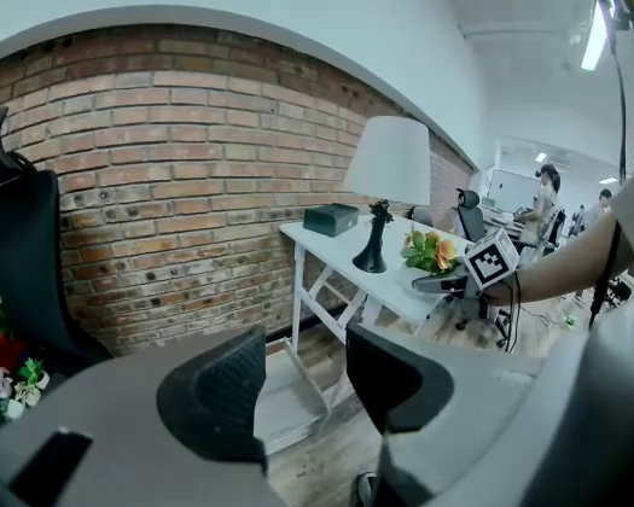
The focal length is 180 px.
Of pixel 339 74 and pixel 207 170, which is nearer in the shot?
pixel 207 170

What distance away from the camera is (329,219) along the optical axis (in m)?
0.650

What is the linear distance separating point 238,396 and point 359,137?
1.016 meters

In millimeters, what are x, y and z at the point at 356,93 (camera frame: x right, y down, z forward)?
(203, -765, 687)

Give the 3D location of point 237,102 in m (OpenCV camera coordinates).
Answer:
(-0.260, -0.495, 0.453)

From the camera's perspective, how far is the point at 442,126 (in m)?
1.048

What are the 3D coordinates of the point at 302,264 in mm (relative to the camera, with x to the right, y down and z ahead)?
(-57, 46, 719)

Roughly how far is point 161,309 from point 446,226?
305.4cm

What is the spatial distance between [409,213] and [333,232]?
1.081 m

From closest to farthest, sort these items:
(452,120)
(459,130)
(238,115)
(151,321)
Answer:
(238,115) < (151,321) < (452,120) < (459,130)

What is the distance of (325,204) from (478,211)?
159.2 centimetres

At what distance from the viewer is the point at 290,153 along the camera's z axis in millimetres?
648

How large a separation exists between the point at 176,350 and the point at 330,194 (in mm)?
860

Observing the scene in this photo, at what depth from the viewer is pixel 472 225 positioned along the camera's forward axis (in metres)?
1.289

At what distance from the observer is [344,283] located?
1246 millimetres

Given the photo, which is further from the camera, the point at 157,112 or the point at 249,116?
the point at 249,116

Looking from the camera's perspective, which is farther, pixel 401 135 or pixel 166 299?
pixel 166 299

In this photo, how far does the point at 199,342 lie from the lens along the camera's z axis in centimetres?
7.5

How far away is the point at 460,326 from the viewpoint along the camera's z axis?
1241mm

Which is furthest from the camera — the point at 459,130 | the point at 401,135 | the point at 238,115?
the point at 459,130

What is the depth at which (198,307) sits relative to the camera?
2.233 ft

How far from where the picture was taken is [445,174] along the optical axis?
166.9 cm

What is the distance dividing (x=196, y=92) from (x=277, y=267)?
0.750 meters
